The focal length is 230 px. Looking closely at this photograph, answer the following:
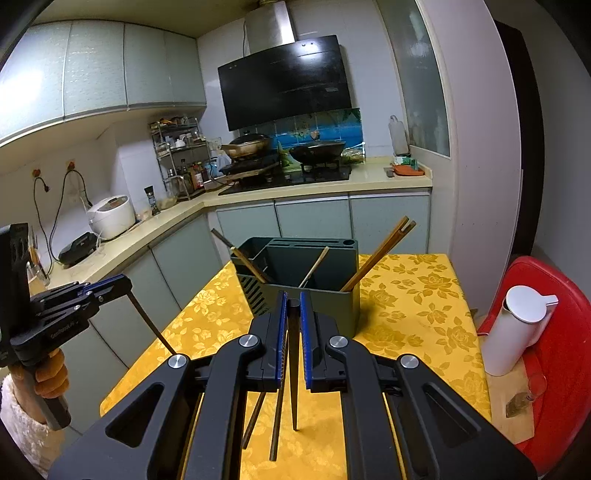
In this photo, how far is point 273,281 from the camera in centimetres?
38.4

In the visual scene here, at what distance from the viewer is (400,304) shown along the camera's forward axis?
0.42m

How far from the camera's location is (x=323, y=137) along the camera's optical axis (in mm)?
1401

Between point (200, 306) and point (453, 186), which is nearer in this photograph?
point (200, 306)

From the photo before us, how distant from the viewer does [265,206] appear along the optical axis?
1127 mm

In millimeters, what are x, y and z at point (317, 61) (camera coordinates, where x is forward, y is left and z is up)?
(1054, -143, 1094)

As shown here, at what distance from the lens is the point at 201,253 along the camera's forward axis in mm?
1220

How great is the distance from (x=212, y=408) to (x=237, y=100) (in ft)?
5.36

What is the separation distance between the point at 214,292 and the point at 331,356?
0.56 metres

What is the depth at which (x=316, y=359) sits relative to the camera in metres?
0.07

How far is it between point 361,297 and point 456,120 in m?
0.62

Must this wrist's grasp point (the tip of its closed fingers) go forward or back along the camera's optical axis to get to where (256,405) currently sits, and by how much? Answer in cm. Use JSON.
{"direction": "forward", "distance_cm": 14.5}

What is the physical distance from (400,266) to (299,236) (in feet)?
2.22

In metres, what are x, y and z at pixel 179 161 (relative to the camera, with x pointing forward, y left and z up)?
(1.370, 0.791, 0.558)

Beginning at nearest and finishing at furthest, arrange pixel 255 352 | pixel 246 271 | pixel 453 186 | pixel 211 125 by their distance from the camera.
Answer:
pixel 255 352 → pixel 246 271 → pixel 453 186 → pixel 211 125

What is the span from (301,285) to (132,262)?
792 millimetres

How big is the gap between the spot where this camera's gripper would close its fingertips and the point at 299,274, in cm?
26.7

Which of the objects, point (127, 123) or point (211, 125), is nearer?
point (127, 123)

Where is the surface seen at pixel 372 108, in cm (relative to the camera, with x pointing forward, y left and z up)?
(121.7, -51.1, 86.5)

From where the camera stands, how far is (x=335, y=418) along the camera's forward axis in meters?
0.24

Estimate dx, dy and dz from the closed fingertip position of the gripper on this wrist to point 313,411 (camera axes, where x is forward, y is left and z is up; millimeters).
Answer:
(129, -27, -204)

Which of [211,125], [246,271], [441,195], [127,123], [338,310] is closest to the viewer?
[338,310]

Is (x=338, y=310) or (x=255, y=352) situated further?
(x=338, y=310)

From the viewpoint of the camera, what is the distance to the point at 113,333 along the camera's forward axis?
631 millimetres

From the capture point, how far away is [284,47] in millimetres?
1041

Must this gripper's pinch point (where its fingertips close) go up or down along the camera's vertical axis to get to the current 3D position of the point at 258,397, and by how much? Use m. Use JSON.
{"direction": "down", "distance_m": 0.206}

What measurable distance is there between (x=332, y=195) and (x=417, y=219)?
418 millimetres
